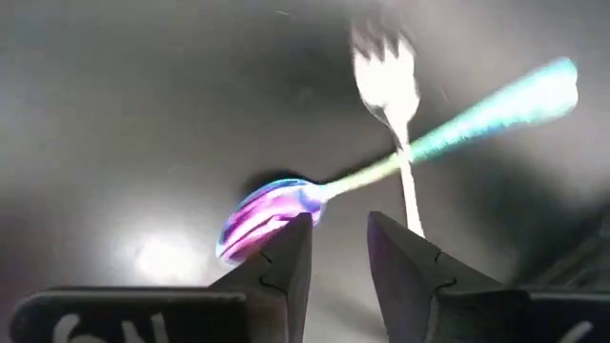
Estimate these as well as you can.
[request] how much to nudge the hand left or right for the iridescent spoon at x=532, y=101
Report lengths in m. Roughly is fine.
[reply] Right by 0.10 meters
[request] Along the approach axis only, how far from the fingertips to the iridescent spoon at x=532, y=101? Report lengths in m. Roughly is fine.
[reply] 0.06 meters
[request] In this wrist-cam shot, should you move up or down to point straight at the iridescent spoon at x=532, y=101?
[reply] Up
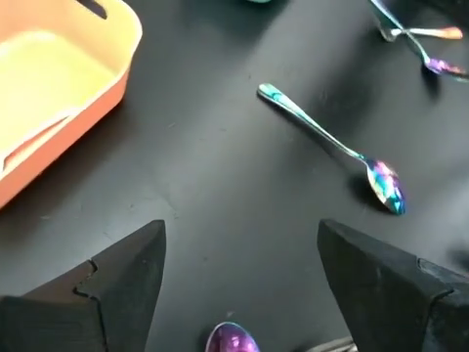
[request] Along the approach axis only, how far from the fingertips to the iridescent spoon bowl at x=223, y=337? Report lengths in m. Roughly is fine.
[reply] 0.08 meters
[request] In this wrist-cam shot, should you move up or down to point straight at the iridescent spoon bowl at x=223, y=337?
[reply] Down
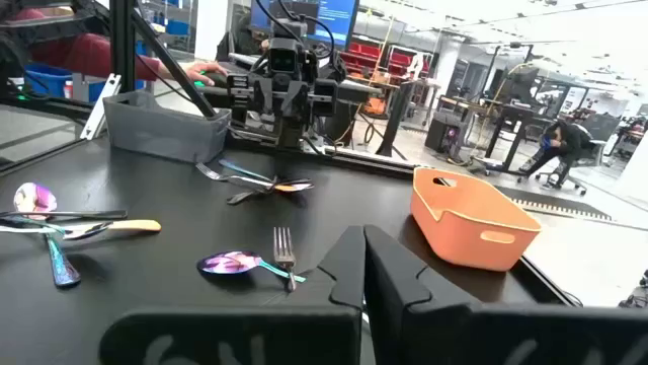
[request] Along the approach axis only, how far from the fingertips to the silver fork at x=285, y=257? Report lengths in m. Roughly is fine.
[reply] 0.23 meters
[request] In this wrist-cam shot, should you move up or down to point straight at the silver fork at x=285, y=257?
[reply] Down
